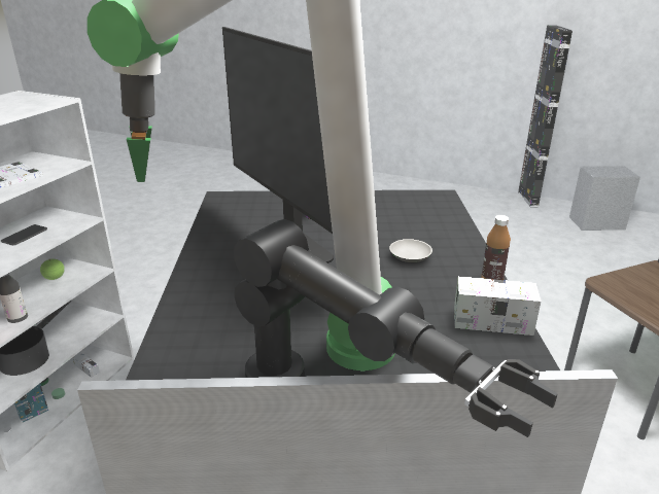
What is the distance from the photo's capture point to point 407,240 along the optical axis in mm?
1508

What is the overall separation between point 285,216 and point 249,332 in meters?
0.39

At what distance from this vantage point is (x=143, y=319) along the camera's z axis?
2.71 meters

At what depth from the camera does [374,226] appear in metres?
0.99

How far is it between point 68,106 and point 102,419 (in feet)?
4.60

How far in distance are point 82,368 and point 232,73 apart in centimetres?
150.6

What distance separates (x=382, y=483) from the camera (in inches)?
39.11

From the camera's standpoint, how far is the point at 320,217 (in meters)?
1.29

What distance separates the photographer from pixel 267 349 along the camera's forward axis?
98.9 centimetres

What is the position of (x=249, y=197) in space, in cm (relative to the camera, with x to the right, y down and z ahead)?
(-25.8, -16.2, 182.5)

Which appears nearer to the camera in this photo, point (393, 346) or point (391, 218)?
point (393, 346)

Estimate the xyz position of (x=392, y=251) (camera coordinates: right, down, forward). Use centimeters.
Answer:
(16.7, 1.2, 147.0)

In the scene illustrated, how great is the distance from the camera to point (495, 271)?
1330 millimetres

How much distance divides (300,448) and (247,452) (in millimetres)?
88

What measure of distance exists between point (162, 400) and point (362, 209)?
0.45 metres

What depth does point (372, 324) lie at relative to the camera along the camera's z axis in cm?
83.0

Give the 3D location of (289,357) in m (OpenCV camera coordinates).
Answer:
(-0.072, 0.201, 1.023)

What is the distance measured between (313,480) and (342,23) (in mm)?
756

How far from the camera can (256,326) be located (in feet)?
3.21
